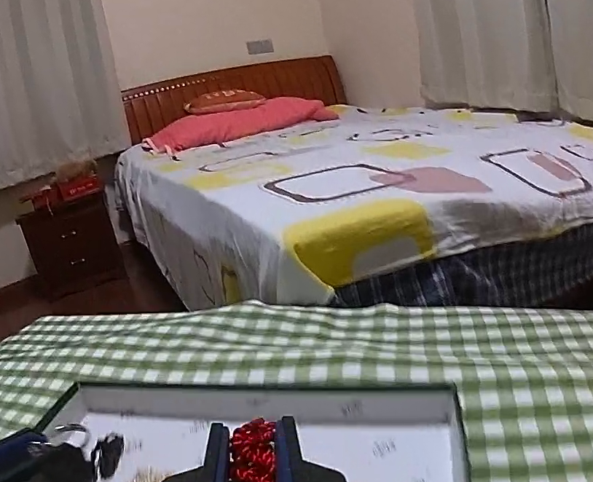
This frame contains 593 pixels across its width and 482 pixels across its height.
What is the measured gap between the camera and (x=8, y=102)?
194.9 cm

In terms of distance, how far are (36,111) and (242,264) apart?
2.033 m

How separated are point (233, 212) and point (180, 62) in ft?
6.993

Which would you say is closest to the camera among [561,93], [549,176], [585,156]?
[549,176]

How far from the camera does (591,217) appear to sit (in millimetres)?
816

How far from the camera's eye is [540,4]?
137.5 cm

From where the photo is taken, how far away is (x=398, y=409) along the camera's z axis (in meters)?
0.307

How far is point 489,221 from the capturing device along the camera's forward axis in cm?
68.1

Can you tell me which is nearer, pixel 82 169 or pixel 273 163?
pixel 273 163

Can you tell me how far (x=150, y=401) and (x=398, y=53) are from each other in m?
2.403

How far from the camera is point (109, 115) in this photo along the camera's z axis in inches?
87.66

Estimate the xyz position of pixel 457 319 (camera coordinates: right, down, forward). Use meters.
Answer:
(0.184, 0.083, 0.481)

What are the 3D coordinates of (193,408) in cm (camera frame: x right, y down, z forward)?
(-8.5, 13.7, 34.3)

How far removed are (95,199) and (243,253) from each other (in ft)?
5.461

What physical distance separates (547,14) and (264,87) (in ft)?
5.675

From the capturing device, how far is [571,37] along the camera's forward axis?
4.270 ft

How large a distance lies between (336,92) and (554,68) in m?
1.622

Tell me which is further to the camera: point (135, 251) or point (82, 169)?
point (135, 251)

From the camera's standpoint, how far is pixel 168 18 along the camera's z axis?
237.5cm

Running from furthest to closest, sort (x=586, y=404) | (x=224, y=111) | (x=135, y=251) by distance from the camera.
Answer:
(x=135, y=251)
(x=224, y=111)
(x=586, y=404)

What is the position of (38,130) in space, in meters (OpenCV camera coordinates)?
(-1.355, -0.660, 2.084)

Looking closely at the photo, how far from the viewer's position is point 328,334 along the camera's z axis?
480 mm

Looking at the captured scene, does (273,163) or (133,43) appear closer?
(273,163)
